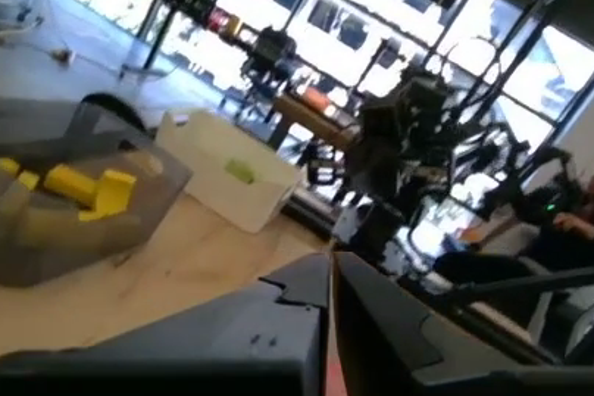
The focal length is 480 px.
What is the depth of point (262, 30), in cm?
436.1
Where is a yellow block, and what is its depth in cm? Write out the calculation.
Location: (68, 181)
Endpoints: (49, 174), (95, 193)
Size in the image = sqrt((95 - 49)^2 + (193 - 174)^2) = 50 px
True size: about 4.6 cm
Distance from the camera = focal length * true size / size in the image = 480 * 4.6 / 50 = 44.2 cm
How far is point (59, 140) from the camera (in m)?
0.477
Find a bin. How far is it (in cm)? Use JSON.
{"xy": [212, 137], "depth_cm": 74.0}
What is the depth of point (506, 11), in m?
4.245
